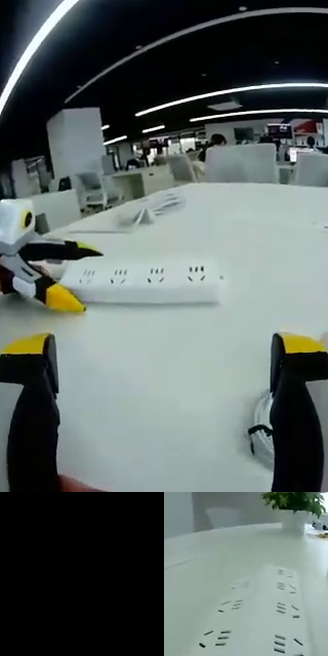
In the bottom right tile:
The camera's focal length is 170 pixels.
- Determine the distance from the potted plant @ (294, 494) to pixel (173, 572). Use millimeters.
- They're about 767 mm apart.
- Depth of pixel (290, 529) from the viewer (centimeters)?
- Close to 88 cm.
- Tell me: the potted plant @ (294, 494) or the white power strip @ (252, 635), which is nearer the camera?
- The white power strip is closer.
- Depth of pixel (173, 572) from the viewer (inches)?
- 12 in from the camera.
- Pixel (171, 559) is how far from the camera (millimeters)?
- Maybe 401 mm.
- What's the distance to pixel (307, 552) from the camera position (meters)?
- Around 0.45 m.
